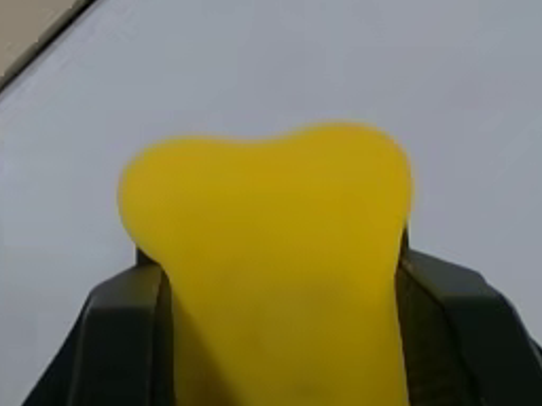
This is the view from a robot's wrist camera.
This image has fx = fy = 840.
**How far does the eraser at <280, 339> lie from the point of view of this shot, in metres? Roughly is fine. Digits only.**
0.09

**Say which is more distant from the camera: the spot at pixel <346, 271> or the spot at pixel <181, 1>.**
spot at pixel <181, 1>

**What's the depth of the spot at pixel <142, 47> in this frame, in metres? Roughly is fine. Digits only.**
0.23

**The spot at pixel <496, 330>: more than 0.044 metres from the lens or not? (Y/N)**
Y

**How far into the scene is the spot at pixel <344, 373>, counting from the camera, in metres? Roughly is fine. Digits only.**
0.09

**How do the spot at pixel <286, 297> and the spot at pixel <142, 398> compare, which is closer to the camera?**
spot at pixel <142, 398>

